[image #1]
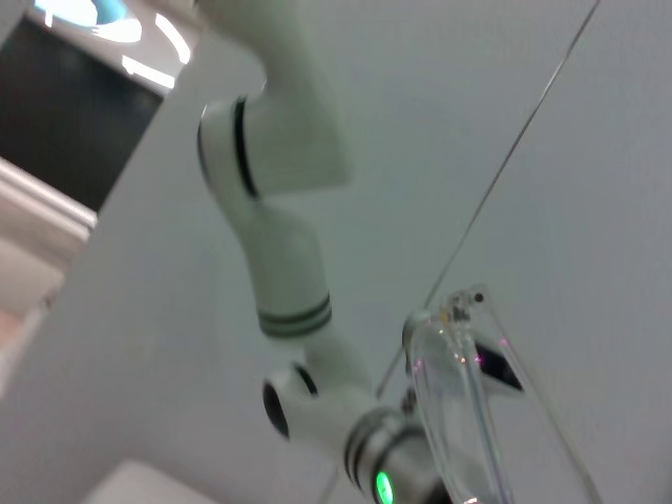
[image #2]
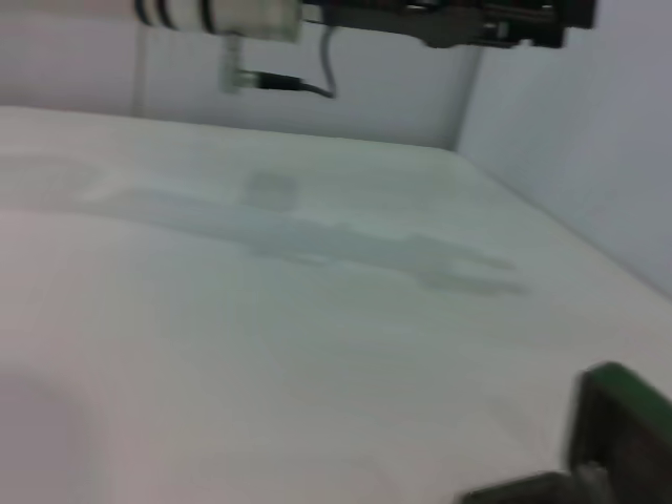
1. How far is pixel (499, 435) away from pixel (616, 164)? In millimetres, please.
~336 millimetres.
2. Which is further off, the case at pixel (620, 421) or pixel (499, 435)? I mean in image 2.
Pixel (499, 435).
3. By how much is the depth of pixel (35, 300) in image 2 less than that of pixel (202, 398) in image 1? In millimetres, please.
388 millimetres.
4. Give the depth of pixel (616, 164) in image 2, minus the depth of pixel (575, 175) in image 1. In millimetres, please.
-194 millimetres.
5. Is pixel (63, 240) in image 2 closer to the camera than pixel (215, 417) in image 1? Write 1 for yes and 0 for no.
1
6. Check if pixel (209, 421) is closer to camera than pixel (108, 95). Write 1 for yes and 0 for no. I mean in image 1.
1
